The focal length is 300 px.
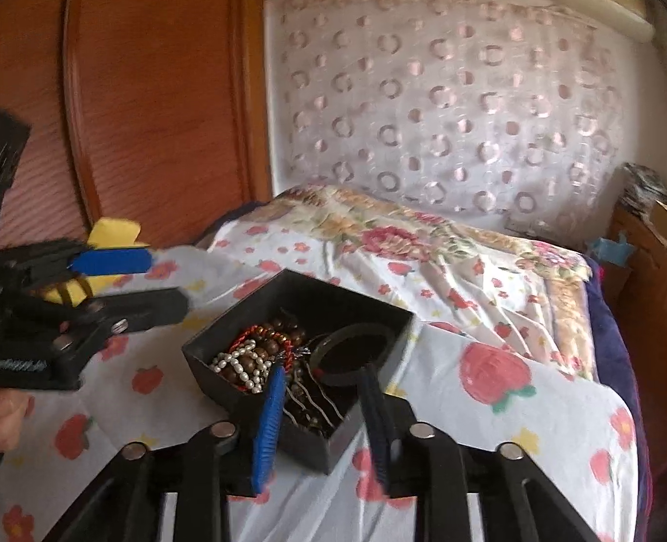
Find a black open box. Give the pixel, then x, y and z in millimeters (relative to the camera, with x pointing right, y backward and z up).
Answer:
[220, 380], at (-72, -172, -69)

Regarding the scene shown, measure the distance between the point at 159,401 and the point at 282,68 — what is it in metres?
2.249

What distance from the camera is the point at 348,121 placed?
184.8 cm

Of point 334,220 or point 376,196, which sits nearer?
point 334,220

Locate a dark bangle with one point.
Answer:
(353,353)

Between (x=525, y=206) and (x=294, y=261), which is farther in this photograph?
(x=525, y=206)

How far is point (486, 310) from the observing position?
2.344 ft

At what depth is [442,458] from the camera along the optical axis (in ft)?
0.196

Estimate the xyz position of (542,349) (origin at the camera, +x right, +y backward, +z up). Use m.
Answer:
(0.479, -0.548, -0.165)

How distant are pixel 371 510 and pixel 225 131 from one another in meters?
1.254

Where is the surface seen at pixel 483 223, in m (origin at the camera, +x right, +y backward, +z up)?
(0.993, -1.810, 0.333)

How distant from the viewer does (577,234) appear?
57.35 inches

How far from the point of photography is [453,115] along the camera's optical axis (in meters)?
1.555

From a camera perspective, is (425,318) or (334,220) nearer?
(425,318)

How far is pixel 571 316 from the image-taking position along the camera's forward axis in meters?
0.691

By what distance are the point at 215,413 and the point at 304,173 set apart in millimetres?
2158

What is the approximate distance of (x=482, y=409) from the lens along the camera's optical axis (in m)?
0.209

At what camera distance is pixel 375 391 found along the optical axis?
96mm

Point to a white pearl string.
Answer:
[240,360]

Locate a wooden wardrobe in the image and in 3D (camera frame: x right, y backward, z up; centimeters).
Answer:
(128,117), at (-60.4, -65.9, 48.3)

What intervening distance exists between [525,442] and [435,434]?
0.189 meters
